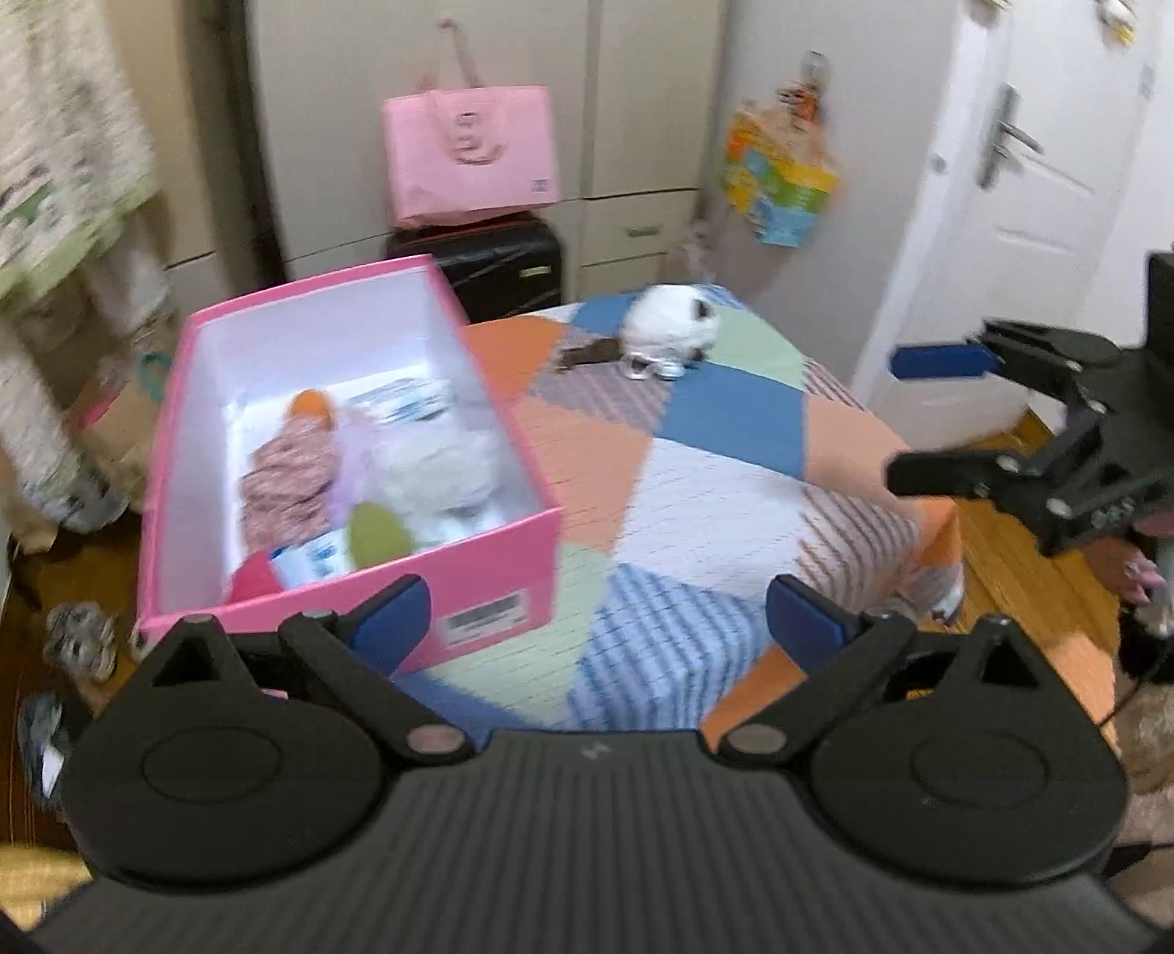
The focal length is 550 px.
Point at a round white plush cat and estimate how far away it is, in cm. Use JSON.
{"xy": [670, 326], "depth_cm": 46.2}
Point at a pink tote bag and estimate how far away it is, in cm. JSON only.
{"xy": [470, 153], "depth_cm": 90.1}
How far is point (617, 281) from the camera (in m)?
1.443
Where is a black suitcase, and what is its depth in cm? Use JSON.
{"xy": [503, 266], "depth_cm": 98.5}
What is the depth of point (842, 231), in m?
0.951
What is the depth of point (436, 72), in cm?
84.7
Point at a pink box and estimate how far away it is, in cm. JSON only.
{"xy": [348, 332], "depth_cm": 42.1}
